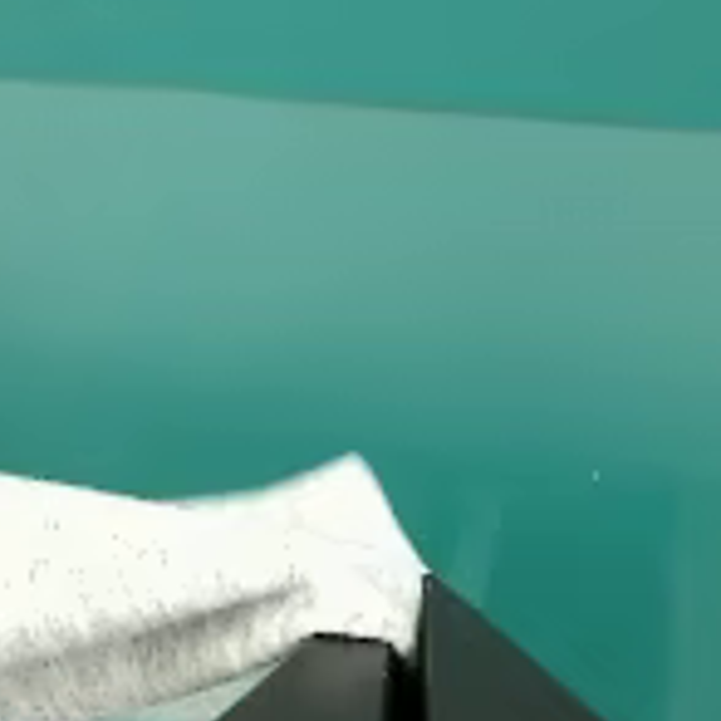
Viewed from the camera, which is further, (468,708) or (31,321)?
(31,321)

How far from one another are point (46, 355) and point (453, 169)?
0.282 m

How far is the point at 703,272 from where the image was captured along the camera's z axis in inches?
27.07

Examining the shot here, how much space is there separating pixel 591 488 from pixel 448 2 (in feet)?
1.142

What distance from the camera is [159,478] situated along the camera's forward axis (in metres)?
0.632

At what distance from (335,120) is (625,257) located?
211 mm

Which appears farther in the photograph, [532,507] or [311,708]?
[532,507]

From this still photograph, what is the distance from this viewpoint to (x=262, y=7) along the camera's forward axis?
0.775m

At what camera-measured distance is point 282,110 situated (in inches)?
30.03

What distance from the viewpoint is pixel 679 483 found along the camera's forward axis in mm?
619

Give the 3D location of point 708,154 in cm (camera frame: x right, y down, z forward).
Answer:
(22.3, -13.1, 73.2)

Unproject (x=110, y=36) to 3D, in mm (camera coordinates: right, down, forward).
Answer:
(-171, -221, 784)

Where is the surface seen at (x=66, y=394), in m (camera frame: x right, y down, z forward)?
(-0.173, 0.020, 0.659)

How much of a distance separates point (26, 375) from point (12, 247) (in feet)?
0.318

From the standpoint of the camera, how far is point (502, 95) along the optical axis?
2.507ft

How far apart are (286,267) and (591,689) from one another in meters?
0.309

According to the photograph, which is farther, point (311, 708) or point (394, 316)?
point (394, 316)

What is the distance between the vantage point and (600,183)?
72.4 cm

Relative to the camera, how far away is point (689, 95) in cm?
75.6

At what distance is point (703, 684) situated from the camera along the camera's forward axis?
56.4 centimetres

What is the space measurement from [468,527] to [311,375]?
0.130 metres
